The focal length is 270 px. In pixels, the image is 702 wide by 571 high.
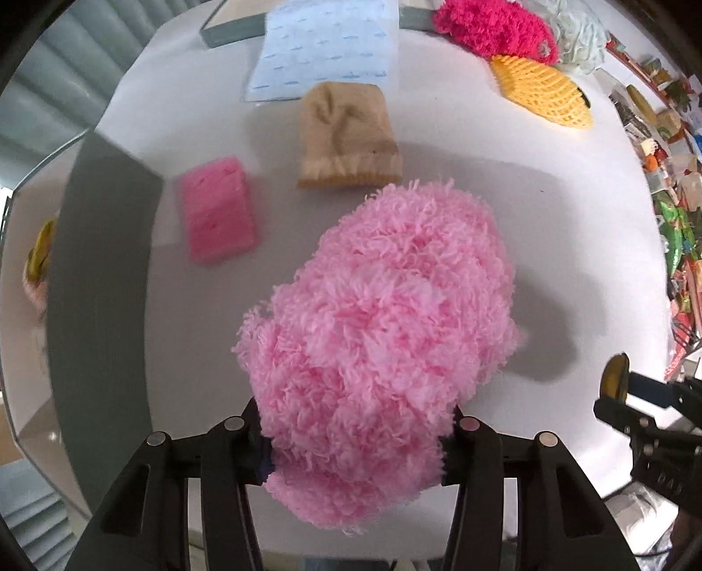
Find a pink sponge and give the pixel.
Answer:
(216,208)

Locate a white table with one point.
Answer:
[438, 130]

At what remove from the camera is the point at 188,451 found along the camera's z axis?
0.199 ft

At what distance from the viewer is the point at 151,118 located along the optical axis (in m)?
0.246

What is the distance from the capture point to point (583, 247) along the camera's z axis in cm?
22.1

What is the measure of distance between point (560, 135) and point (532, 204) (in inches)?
5.04

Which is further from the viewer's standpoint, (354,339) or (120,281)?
(120,281)

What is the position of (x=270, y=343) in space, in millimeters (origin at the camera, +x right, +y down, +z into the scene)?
(-25, 18, 83)

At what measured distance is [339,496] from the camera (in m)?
0.065

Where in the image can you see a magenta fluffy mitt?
[491,24]

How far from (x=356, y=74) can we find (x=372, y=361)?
26.3 centimetres

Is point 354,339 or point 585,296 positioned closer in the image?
point 354,339

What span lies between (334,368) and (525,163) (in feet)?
0.950

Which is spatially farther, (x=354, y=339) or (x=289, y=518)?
(x=289, y=518)

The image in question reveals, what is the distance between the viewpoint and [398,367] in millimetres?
74

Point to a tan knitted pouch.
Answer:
(347, 135)

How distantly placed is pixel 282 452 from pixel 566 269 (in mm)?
292

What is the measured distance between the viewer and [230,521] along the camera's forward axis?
0.036 meters

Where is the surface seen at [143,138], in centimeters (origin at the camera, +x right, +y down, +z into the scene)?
(-26.4, -19.4, 23.7)

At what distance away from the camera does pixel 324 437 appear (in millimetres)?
69

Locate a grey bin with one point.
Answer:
(100, 273)

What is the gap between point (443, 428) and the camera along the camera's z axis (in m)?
0.070

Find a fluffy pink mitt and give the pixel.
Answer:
(380, 317)
